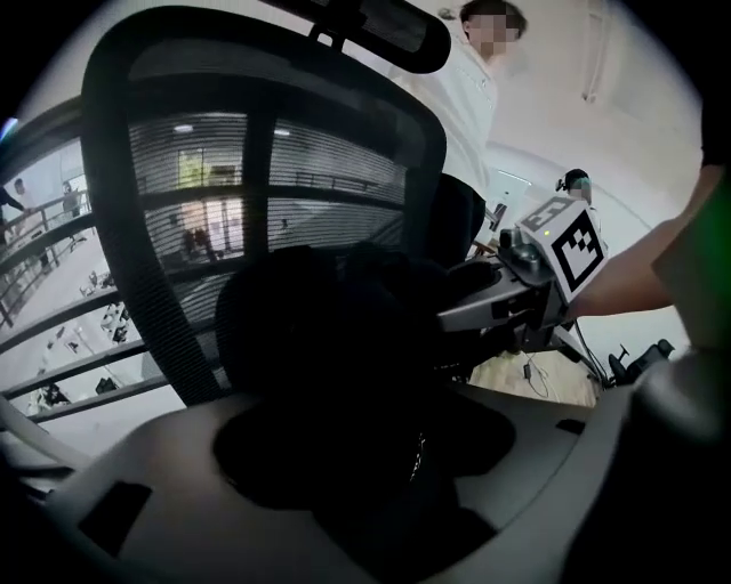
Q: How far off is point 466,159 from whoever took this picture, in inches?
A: 16.0 in
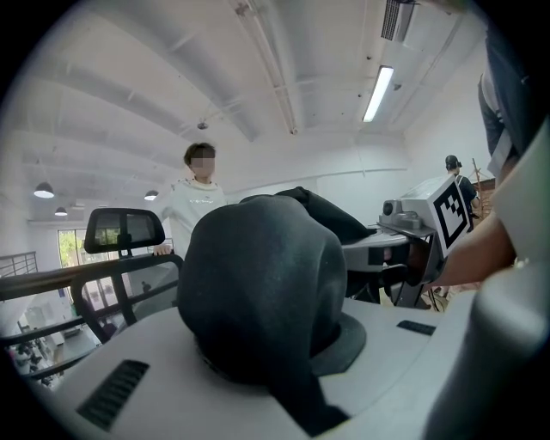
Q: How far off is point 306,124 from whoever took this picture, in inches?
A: 105.3 in
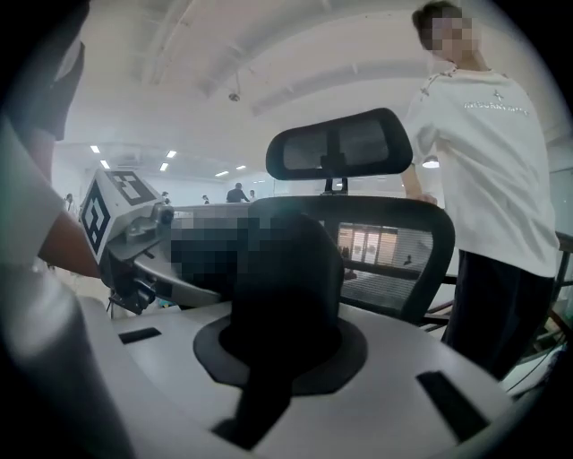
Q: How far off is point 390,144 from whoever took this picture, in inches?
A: 8.4 in
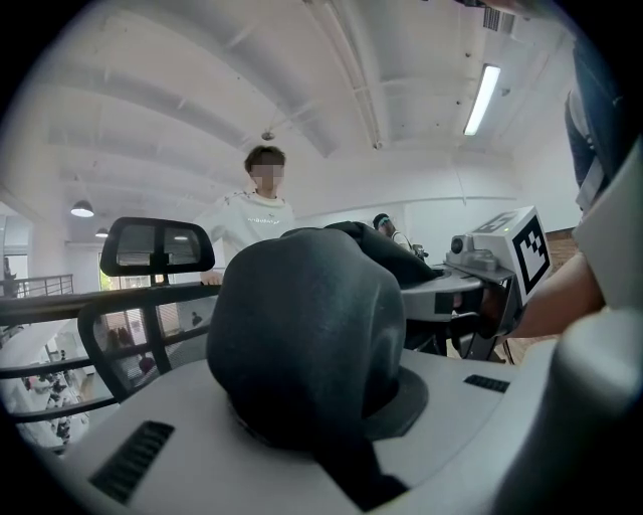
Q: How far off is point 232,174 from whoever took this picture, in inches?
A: 135.1 in
